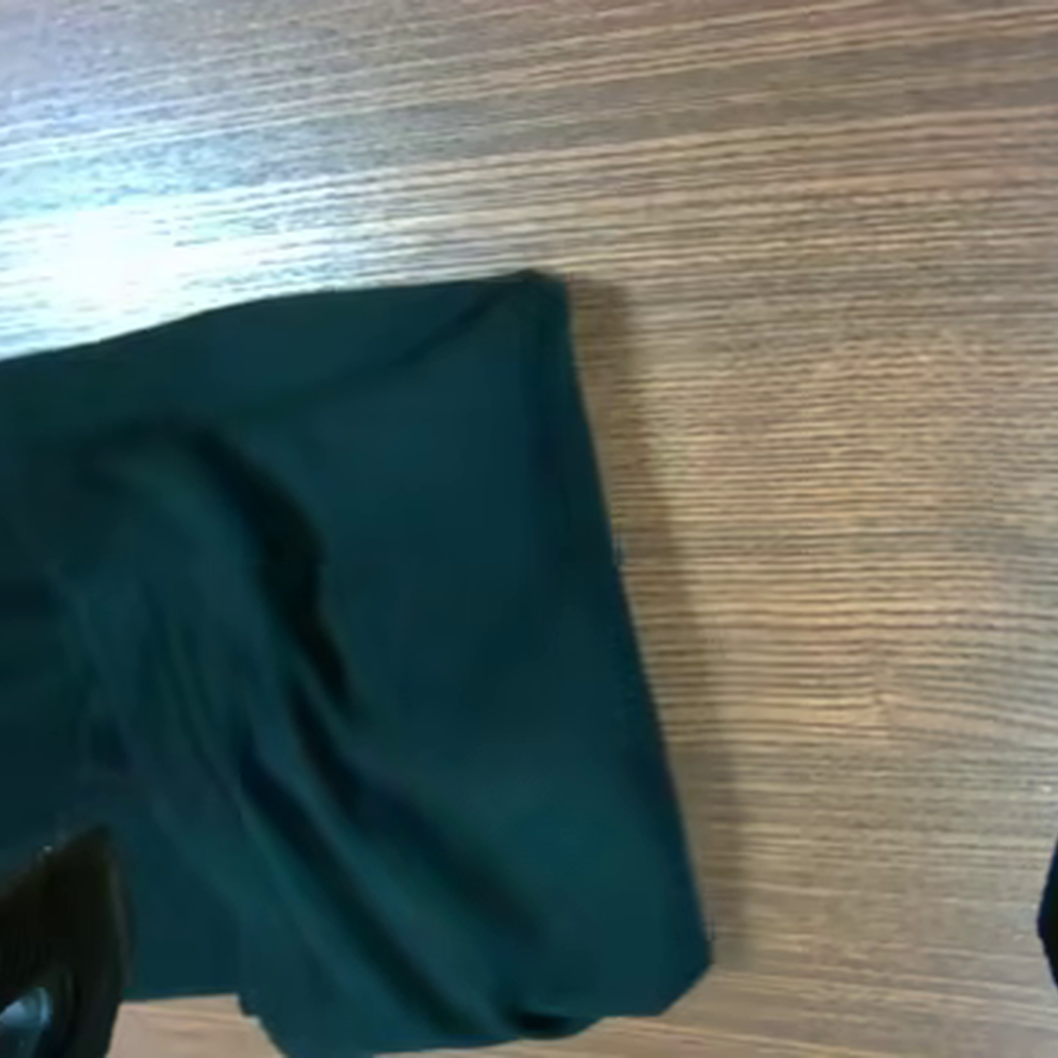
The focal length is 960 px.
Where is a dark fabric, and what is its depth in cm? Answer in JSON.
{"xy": [163, 583], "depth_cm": 25.7}
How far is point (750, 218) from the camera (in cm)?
22.1
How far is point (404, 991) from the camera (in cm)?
26.6
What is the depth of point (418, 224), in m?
0.238
